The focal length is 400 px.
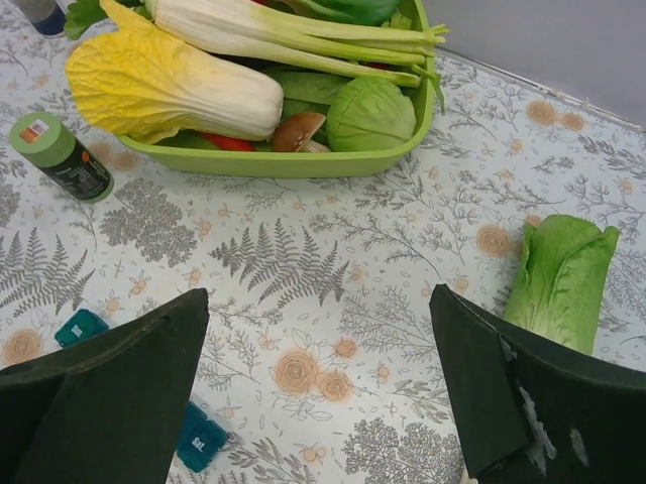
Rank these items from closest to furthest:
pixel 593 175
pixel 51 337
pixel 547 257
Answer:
pixel 547 257 → pixel 51 337 → pixel 593 175

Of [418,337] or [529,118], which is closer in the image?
[418,337]

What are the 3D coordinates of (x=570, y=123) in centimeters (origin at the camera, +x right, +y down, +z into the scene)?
(32.2, -16.0, 51.0)

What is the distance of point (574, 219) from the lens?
1.291 feet

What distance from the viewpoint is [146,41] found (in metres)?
0.37

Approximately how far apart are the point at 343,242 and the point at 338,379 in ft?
0.49

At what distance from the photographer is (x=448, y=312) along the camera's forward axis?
0.427 ft

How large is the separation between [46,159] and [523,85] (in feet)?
1.90

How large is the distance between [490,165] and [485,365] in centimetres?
44.1

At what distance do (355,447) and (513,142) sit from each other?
40.5 cm

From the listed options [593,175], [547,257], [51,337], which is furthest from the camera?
[593,175]

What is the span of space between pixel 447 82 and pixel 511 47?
90mm

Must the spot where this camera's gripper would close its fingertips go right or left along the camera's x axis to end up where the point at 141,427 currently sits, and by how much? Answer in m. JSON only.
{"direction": "left", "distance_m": 0.042}

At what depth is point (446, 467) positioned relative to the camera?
372 mm

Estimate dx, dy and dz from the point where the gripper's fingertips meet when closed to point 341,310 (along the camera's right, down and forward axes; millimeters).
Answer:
(21, 49, 276)

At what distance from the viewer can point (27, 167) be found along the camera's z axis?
0.49 meters

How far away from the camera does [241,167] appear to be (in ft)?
1.42

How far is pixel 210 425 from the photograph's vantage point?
0.37 meters

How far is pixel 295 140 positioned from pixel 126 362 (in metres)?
0.37

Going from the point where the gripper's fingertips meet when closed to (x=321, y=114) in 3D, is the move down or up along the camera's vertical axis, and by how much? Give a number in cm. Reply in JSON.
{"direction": "up", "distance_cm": 16.4}

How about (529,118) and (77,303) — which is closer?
(77,303)

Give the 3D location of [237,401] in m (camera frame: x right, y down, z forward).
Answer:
(-0.085, 0.155, 0.393)

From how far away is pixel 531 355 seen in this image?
84mm

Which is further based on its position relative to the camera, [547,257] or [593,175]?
[593,175]

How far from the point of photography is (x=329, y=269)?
0.44 metres

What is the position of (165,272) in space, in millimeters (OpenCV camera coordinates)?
(-176, 29, 440)

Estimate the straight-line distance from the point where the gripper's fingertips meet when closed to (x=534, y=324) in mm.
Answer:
284
